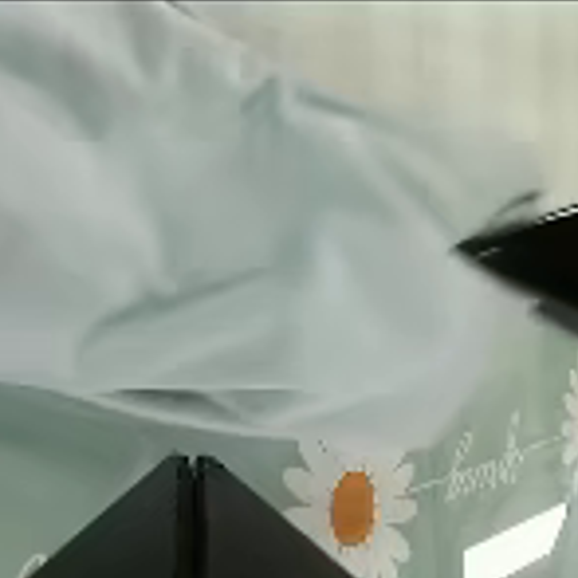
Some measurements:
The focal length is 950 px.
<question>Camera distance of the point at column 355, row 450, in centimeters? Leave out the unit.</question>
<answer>47.4</answer>
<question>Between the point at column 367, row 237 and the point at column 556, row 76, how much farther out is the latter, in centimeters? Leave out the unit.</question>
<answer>17.6</answer>
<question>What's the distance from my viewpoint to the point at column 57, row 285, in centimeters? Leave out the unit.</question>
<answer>34.0</answer>
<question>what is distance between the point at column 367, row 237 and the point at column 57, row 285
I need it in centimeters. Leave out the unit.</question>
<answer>19.7</answer>
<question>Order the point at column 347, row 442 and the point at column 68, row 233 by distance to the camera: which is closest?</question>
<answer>point at column 68, row 233</answer>
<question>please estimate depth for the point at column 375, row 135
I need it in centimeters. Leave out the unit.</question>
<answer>49.8</answer>
